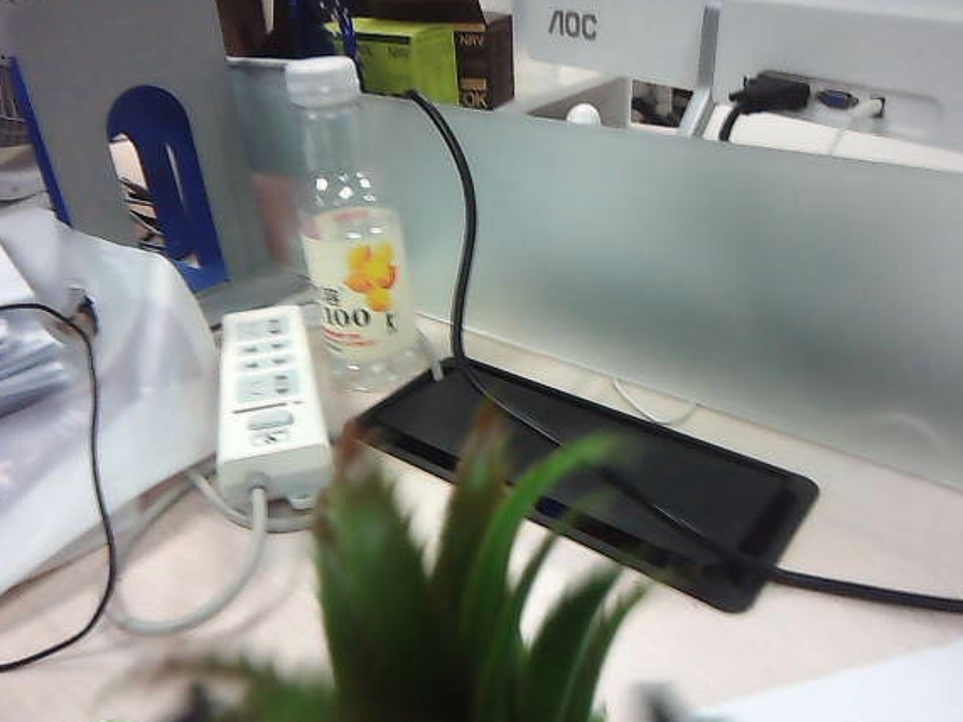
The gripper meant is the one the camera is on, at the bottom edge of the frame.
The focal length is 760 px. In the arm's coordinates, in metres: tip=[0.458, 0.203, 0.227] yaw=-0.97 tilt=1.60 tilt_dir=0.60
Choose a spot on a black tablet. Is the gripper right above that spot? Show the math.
Black tablet: at (633, 474)
Going straight down, the gripper lands: below the picture
Offset right in the picture ~ 0.070 m
Offset up in the picture ~ 0.289 m
Picture right, in the arm's axes = (cos(yaw), sin(yaw)) = (cos(-0.97), sin(-0.97)) = (0.565, -0.825)
Picture up, in the arm's axes = (-sin(yaw), cos(yaw)) = (0.825, 0.565)
Move = offset right * picture right + offset up * picture up = 0.070 * (0.565, -0.825) + 0.289 * (0.825, 0.565) = (0.278, 0.106) m
Target = tip + move = (0.458, 0.203) + (0.278, 0.106) = (0.736, 0.309) m
Length of the move = sqrt(0.278**2 + 0.106**2) = 0.298 m
Lined up (within 0.02 m)? 0.298 >= 0.02, so no
